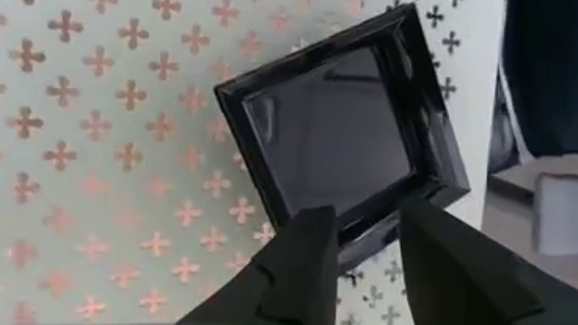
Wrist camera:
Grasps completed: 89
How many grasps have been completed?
89 grasps
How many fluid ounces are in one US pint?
There are 16 US fluid ounces in one US pint.
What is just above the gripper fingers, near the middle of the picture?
It is a black square frame or shallow tray with a glossy rim.
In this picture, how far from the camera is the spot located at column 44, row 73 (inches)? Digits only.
4.9
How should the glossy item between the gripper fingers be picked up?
Gently, by its outer rim
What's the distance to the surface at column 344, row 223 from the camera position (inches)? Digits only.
5.9
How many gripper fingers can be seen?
Two
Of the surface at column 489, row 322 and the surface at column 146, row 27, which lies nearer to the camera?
surface at column 489, row 322
